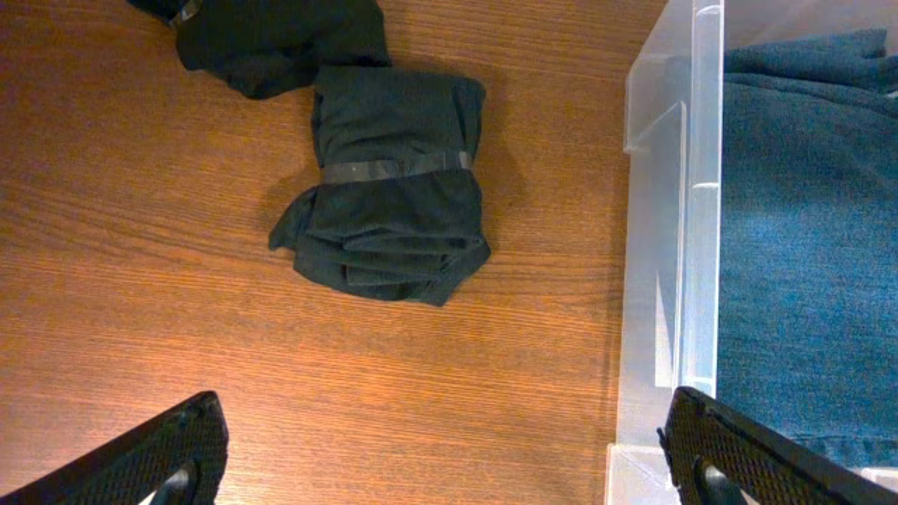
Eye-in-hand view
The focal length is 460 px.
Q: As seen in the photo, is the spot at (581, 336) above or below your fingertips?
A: Above.
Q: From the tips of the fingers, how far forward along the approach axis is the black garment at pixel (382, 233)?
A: 19.3 cm.
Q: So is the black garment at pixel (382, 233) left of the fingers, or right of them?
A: Left.
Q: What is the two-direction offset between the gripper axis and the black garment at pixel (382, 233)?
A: Left by 4.2 cm and down by 4.3 cm.
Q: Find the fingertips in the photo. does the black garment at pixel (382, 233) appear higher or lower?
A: Higher.
